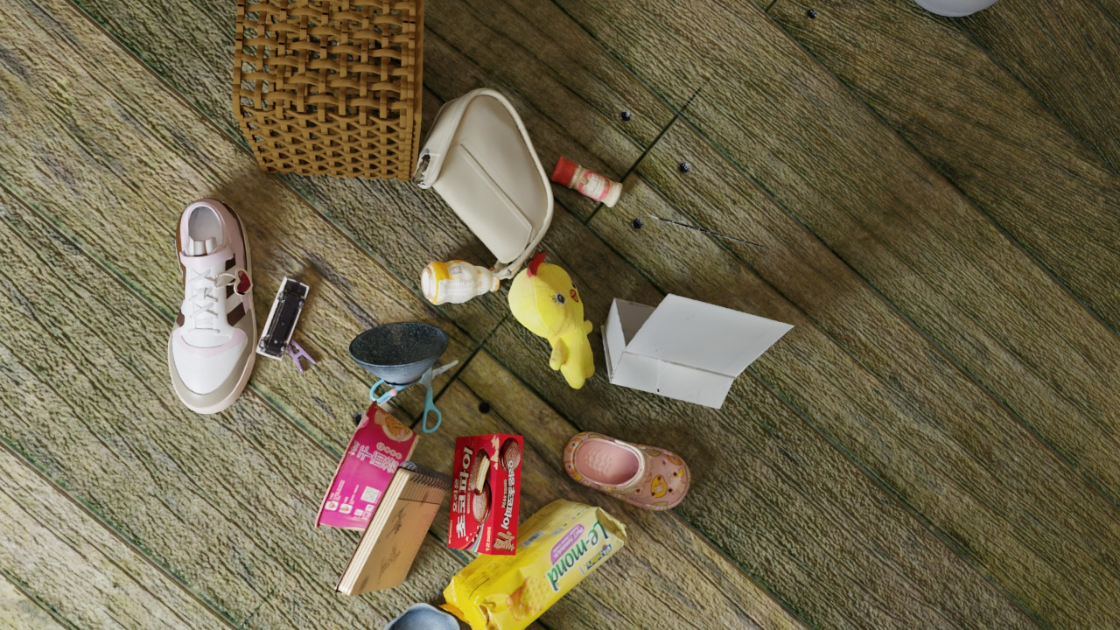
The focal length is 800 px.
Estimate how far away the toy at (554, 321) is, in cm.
116.8
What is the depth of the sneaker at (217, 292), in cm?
106.6
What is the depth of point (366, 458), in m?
1.01
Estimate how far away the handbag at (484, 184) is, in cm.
115.6
